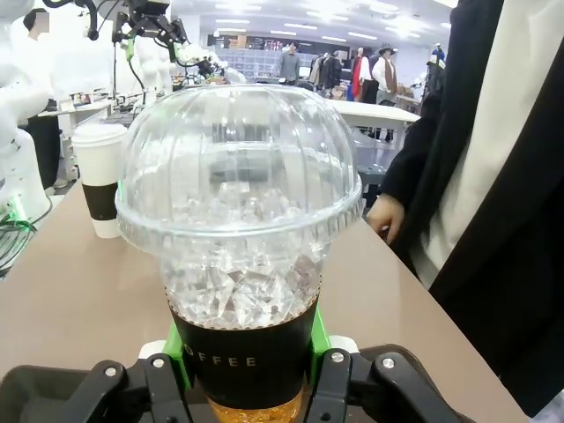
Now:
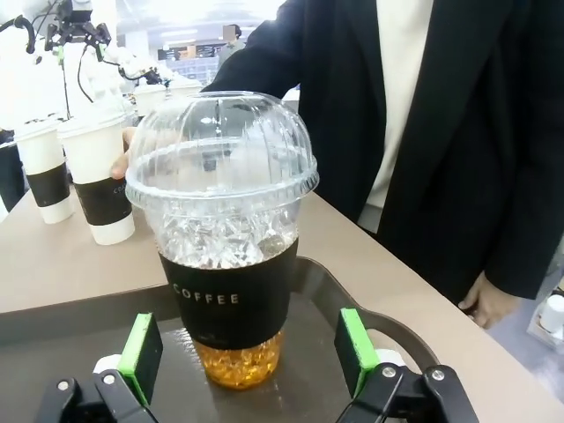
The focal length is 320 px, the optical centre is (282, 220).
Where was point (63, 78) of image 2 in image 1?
[114, 55]
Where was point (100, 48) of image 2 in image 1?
[175, 47]
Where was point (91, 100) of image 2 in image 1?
[139, 80]
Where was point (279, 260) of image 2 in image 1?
moved
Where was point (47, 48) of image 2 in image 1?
[114, 39]
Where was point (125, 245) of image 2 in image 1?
hidden
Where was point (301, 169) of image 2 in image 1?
moved
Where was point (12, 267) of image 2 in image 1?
[63, 290]
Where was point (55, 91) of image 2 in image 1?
[103, 66]
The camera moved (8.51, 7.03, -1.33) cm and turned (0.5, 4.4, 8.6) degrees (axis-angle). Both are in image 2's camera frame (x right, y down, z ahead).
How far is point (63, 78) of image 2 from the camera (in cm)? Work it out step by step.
Same point in image 1: (114, 55)
Lens distortion: too large to triangulate
Estimated depth ≈ 200.0 cm
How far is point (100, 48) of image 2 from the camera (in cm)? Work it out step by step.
Same point in image 1: (175, 47)
Lens distortion: too large to triangulate
Estimated depth ≈ 51.5 cm
